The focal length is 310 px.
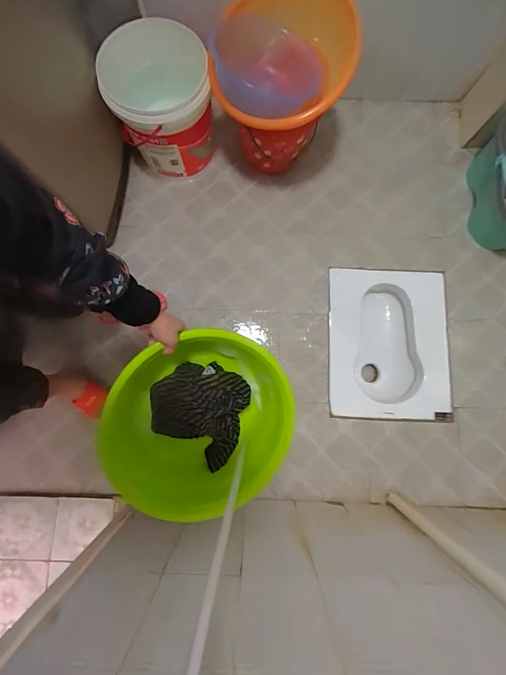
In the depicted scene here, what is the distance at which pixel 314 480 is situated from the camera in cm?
105.8

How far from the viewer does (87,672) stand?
465 mm

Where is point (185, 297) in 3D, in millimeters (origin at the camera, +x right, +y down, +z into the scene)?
(-246, -153, 1134)

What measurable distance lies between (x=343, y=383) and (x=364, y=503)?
372 mm

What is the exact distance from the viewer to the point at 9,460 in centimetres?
106.9

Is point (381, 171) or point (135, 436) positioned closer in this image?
point (135, 436)

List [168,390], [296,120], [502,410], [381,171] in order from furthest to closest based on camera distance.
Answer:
[381,171], [502,410], [296,120], [168,390]

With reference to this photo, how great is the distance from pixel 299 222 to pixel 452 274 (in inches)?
23.38

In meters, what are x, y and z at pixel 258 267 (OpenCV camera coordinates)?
(0.022, -0.268, 1.149)

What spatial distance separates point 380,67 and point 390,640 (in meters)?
1.66

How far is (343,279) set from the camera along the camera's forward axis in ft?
3.73

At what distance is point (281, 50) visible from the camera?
87.9cm

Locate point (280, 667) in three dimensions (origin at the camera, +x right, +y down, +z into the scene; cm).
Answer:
(3.8, 45.8, 48.1)

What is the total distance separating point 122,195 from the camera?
112.0 centimetres

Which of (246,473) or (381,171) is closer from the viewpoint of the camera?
(246,473)

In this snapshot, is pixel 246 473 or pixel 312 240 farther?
pixel 312 240

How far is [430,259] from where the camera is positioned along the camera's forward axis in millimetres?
1130

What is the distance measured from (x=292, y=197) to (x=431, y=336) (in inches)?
28.68

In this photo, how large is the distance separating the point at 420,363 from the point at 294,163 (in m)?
0.88

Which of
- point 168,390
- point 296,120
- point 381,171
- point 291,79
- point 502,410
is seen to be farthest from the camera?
point 381,171

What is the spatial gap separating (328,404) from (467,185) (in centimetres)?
95.9

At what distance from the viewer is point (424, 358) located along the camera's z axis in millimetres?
1149

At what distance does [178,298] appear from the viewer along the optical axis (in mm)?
1134
